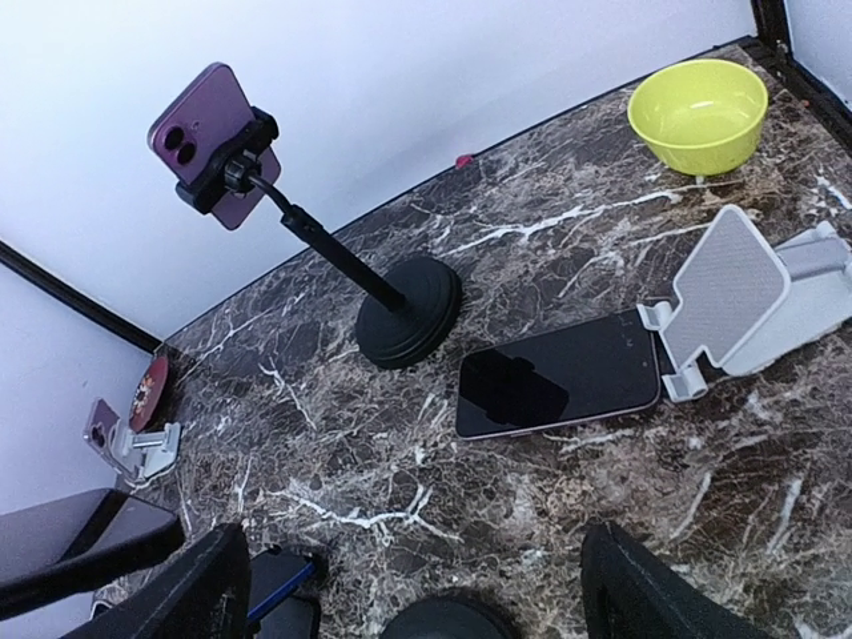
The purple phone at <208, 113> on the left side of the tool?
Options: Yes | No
Yes
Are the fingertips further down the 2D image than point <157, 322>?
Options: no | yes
yes
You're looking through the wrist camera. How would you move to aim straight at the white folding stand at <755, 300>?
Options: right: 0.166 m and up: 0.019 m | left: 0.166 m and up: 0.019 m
right: 0.166 m and up: 0.019 m
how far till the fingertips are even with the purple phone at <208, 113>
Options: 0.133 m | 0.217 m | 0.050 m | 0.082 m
0.217 m
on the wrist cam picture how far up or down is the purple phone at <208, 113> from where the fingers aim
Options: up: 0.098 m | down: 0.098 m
up: 0.098 m
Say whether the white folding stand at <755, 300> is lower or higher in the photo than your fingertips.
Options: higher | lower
higher
